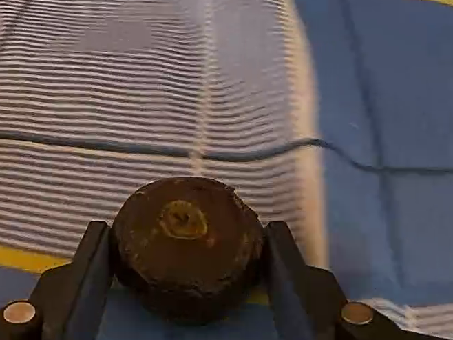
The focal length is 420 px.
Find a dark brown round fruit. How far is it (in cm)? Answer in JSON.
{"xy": [188, 258], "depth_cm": 10.1}
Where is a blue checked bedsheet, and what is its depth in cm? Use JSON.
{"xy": [403, 85], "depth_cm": 16.5}
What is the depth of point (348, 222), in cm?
11.6
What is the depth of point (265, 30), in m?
0.165
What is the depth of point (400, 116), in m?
0.155
